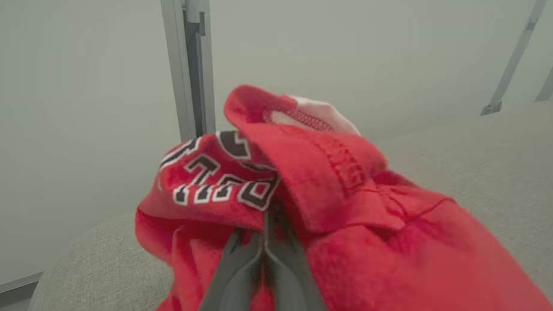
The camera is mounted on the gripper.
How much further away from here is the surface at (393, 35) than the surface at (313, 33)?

3.6 inches.

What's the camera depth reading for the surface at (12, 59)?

14.6 inches.

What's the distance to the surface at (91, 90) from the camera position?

17.3 inches.

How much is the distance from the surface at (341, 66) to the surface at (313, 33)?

4.2 inches.

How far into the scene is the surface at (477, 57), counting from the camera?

34.1 inches.

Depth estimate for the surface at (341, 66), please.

25.9 inches.

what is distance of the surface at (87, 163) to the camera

19.0 inches.

